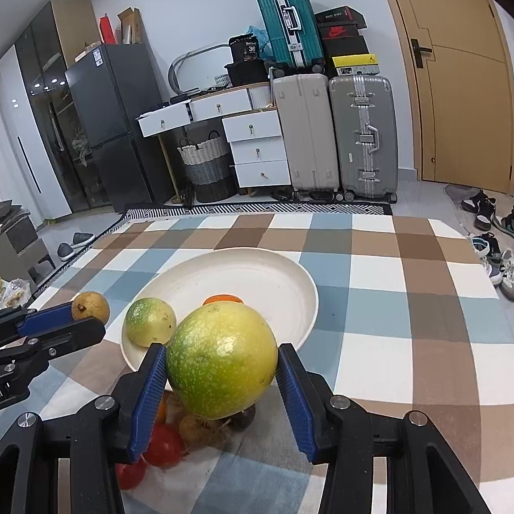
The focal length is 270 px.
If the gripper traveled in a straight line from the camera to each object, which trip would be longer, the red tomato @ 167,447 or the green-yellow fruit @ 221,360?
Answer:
The red tomato
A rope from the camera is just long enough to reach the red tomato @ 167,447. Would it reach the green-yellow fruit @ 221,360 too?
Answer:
Yes
